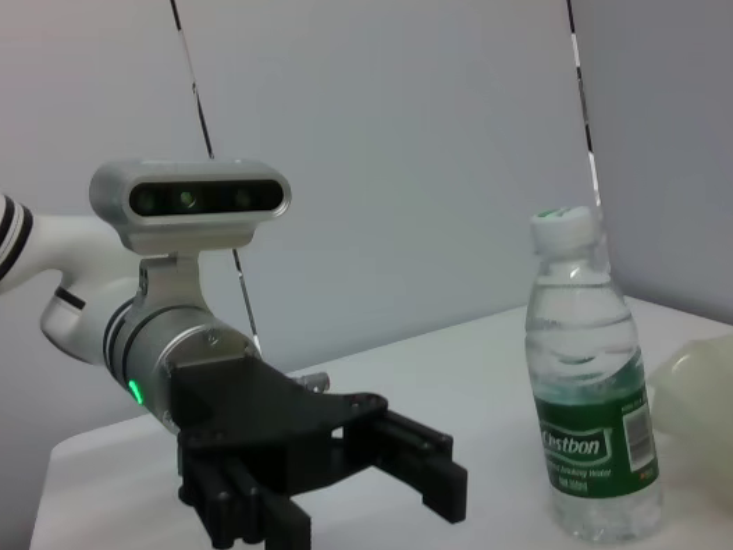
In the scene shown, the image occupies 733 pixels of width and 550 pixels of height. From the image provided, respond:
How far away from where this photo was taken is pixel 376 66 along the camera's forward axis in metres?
0.862

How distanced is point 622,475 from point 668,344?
12.76 inches

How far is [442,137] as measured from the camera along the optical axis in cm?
89.3

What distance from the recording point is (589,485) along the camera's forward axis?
44.7cm

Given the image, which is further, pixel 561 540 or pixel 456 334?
pixel 456 334

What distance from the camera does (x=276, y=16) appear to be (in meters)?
0.830

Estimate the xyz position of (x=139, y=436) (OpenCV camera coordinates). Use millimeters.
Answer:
(-208, 148, 773)

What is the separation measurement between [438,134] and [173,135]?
27.4 cm

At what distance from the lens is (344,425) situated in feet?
1.106

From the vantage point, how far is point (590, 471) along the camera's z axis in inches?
17.47

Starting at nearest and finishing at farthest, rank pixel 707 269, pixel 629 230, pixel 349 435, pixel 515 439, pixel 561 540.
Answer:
pixel 349 435
pixel 561 540
pixel 515 439
pixel 707 269
pixel 629 230

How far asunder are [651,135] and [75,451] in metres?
0.616

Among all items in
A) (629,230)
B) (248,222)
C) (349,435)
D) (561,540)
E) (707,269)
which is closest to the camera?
(349,435)

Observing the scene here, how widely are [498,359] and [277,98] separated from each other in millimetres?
338

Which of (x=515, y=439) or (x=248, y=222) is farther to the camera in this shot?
(x=515, y=439)

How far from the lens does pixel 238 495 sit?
0.960ft

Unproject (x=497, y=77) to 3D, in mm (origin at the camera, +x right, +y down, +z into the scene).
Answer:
(138, -209, 895)

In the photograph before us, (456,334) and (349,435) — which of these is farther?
(456,334)

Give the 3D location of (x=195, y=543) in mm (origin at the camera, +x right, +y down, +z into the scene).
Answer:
(-111, 174, 549)

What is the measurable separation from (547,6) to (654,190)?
0.745 ft

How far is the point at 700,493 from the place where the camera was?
490mm

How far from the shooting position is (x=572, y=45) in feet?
2.975

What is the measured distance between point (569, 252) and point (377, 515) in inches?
8.62
